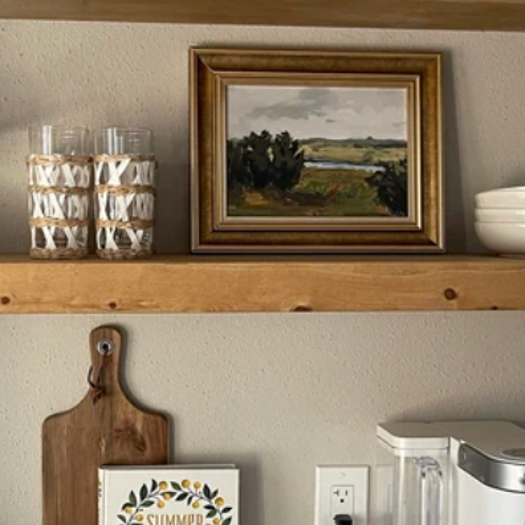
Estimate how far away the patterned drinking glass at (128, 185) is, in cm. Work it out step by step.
Edges: (124, 127), (124, 259)
Actual size ~ 17.6 cm
Size in the image = 259 - 127 = 132 px
Focal length ~ 1130 px
Distance from the camera = focal length * actual size / size in the image = 1130 * 17.6 / 132 = 150.7 cm
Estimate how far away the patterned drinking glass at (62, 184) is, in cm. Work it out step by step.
Edges: (59, 127), (58, 259)
Actual size ~ 17.5 cm
Size in the image = sqrt((59 - 58)**2 + (259 - 127)**2) = 132 px
Distance from the camera = focal length * actual size / size in the image = 1130 * 17.5 / 132 = 149.8 cm
